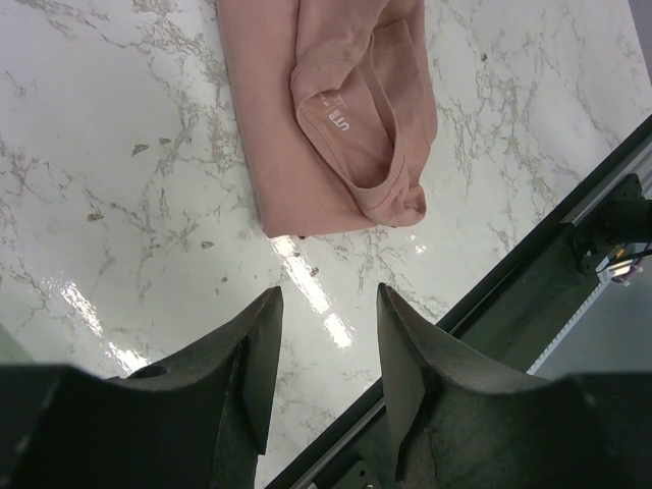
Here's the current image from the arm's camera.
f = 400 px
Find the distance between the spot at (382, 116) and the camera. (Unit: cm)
37.7 cm from the camera.

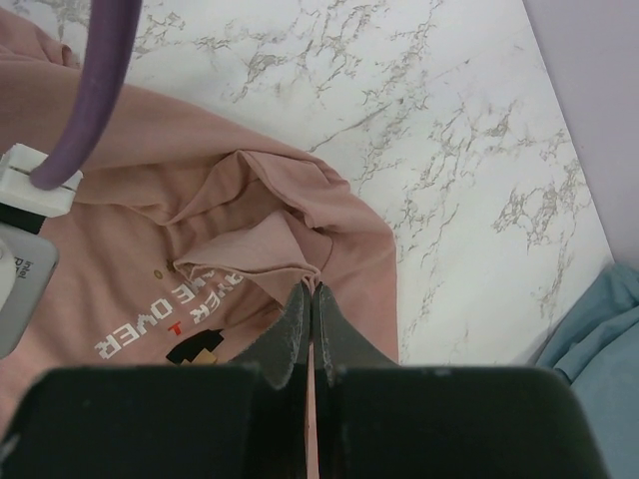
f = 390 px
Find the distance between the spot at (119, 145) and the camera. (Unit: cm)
22.7 cm from the camera.

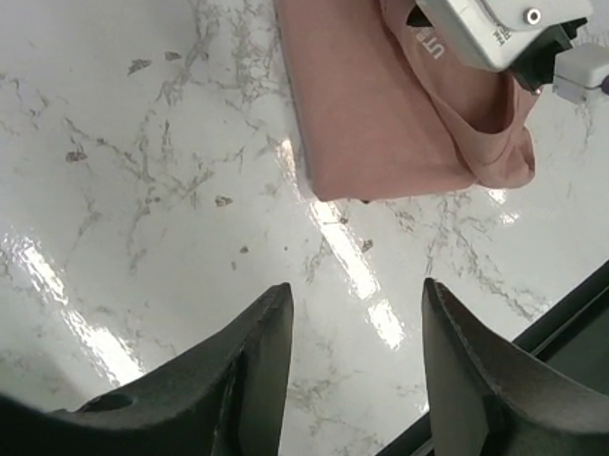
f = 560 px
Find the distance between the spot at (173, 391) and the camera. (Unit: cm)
8.0 cm from the camera.

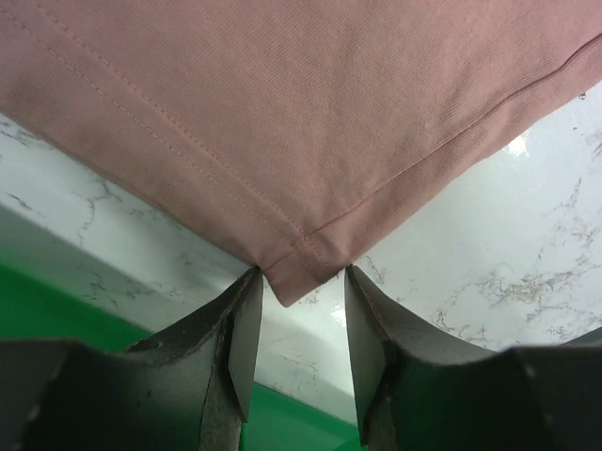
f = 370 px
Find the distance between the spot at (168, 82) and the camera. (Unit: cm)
10.0 cm from the camera.

